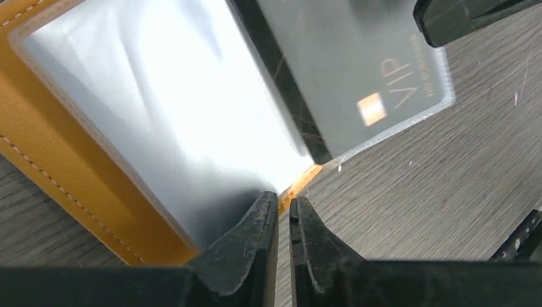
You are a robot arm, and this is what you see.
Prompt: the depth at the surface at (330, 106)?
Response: 14.1 cm

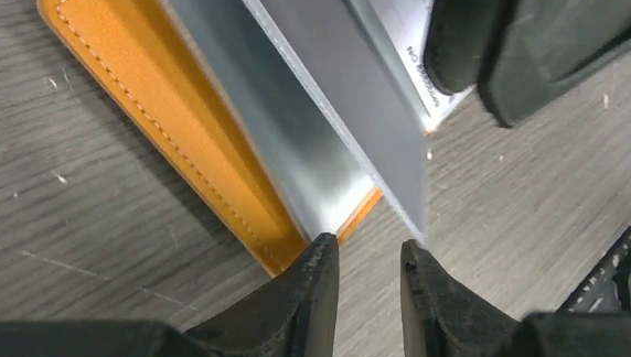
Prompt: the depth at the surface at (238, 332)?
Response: 7.6 cm

